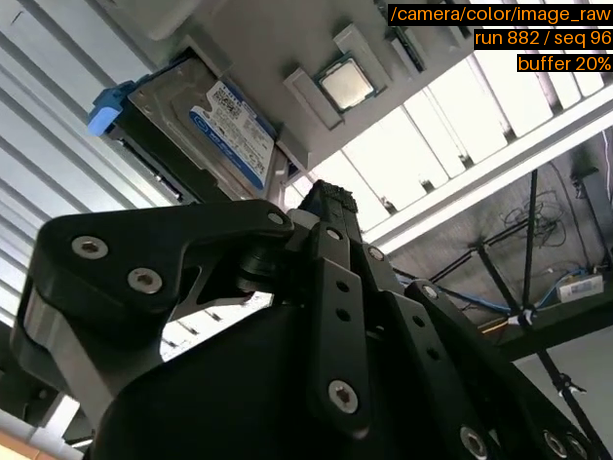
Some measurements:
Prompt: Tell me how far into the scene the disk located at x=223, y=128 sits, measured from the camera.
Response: Somewhere near 9.1 inches.

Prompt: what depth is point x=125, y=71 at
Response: Point x=125, y=71 sits about 12.2 inches away.

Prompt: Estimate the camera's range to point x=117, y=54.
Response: Close to 11.9 inches.

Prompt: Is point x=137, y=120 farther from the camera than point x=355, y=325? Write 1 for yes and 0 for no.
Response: 1

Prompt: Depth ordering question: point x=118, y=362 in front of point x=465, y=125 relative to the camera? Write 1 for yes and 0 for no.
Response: 1

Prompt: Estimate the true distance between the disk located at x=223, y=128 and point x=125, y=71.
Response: That's roughly 5.6 inches.

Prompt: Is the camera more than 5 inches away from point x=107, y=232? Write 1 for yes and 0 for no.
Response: 0

